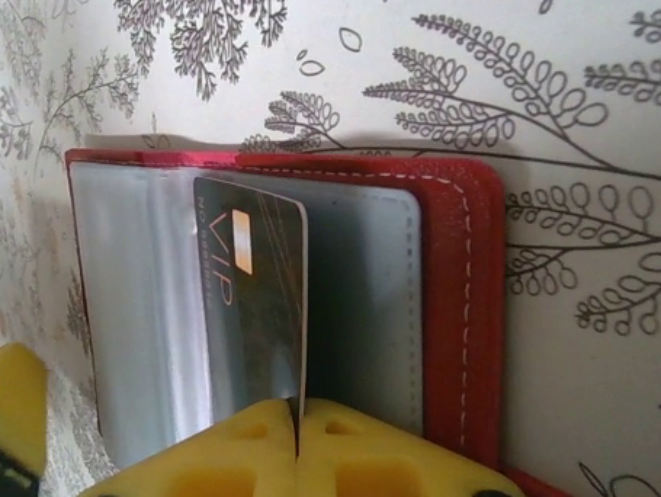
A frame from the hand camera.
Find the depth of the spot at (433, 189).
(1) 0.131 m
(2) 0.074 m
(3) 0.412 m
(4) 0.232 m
(2)
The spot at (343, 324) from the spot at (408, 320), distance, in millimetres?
14 mm
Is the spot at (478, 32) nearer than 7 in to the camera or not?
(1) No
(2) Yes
(2)
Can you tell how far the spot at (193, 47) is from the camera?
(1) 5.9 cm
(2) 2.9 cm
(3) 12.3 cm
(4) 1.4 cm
(3)
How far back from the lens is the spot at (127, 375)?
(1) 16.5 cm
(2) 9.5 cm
(1)
